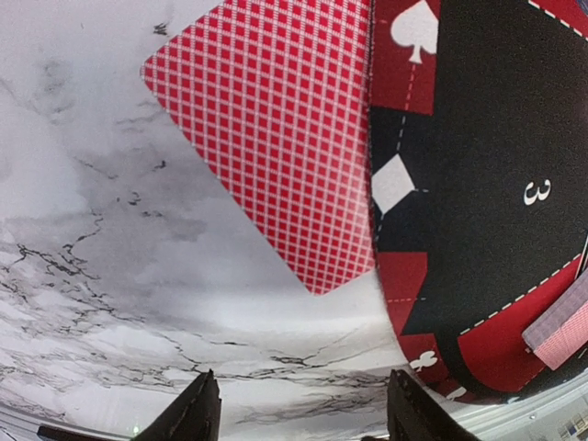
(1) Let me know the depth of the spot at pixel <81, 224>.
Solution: It's 8.2 centimetres away.
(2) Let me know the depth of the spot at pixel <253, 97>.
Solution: It's 7.0 centimetres away.
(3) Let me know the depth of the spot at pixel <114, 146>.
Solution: It's 7.2 centimetres away.
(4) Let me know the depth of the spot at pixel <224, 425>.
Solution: It's 15.3 centimetres away.
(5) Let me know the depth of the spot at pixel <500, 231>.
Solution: It's 9.4 centimetres away.
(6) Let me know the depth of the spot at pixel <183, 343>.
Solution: It's 11.1 centimetres away.
